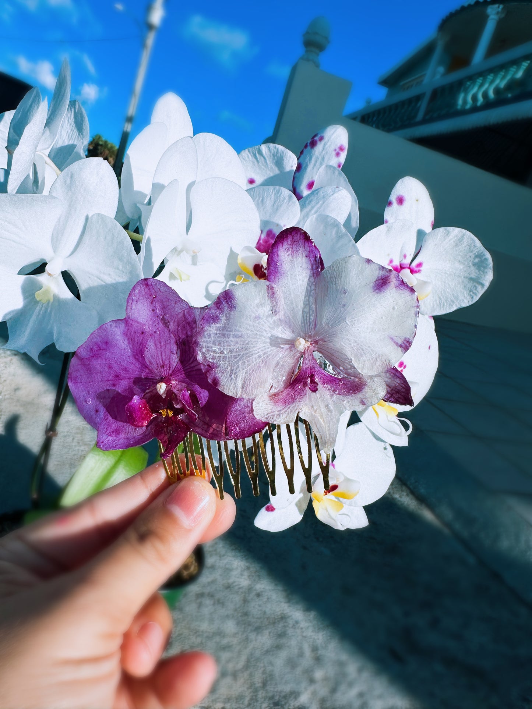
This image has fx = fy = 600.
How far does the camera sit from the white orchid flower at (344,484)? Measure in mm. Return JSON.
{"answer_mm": 304}

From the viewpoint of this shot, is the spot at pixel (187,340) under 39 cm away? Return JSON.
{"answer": true}

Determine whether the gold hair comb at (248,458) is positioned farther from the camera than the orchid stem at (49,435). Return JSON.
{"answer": false}

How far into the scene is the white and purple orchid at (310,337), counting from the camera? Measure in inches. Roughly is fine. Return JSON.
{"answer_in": 8}

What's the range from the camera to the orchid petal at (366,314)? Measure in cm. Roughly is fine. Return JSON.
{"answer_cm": 20}

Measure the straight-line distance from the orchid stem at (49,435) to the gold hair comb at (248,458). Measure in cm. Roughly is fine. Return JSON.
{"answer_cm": 25}

